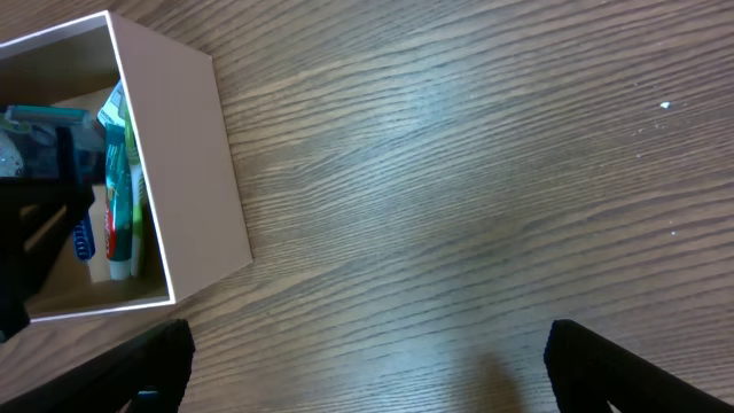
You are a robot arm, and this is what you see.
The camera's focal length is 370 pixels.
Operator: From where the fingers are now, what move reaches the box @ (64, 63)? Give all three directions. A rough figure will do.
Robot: left by 23 cm, up by 5 cm and forward by 23 cm
